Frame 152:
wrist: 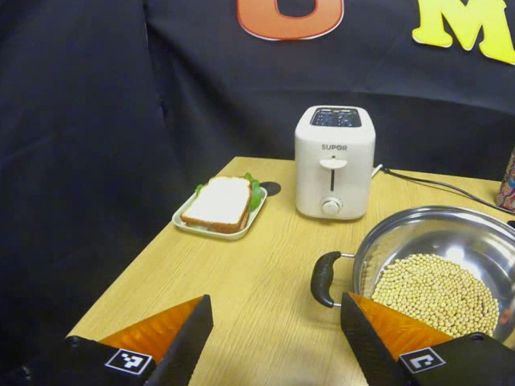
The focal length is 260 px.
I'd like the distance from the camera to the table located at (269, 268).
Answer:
314mm or so.
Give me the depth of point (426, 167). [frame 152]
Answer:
Roughly 584mm.
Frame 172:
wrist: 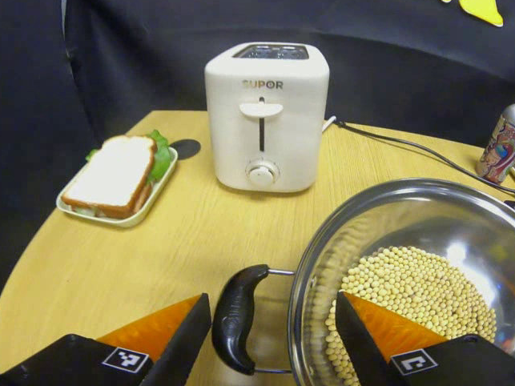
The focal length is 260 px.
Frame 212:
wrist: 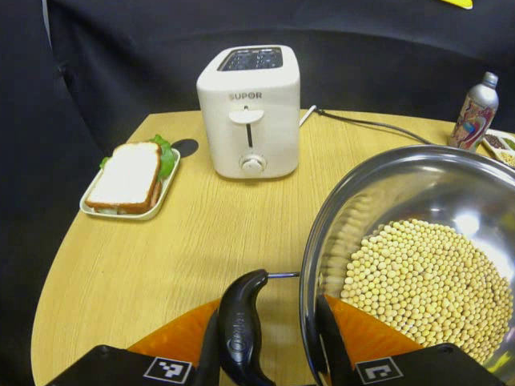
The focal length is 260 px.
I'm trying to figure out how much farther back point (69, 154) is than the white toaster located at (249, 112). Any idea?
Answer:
Looks like 239mm.
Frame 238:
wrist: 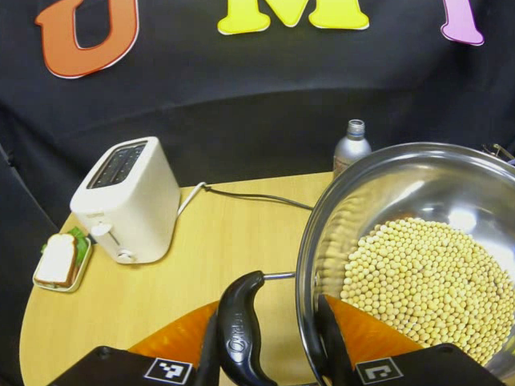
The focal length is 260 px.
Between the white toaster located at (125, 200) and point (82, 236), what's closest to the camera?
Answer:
That's the white toaster located at (125, 200).
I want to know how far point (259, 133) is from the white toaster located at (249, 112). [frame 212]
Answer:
I get 34mm.
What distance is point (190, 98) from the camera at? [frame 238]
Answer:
It's 524mm away.
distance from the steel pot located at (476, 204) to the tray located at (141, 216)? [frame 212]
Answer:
roughly 355mm
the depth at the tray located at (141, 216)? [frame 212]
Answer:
Roughly 289mm from the viewpoint.
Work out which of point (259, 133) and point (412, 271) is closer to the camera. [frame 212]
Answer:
That would be point (412, 271).
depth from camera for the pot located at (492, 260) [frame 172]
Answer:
Close to 161mm.
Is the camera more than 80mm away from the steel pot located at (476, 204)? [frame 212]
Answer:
Yes.
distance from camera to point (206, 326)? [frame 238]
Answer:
102mm from the camera.
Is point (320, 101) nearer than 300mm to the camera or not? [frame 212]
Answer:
No.
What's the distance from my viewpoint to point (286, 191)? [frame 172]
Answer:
Approximately 273mm.
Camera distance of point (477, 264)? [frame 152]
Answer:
Close to 226mm.
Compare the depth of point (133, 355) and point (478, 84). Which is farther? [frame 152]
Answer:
Point (478, 84), it's more distant.
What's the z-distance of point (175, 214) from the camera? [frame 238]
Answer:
Point (175, 214) sits about 461mm away.
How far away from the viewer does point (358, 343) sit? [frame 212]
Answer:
Approximately 76mm.
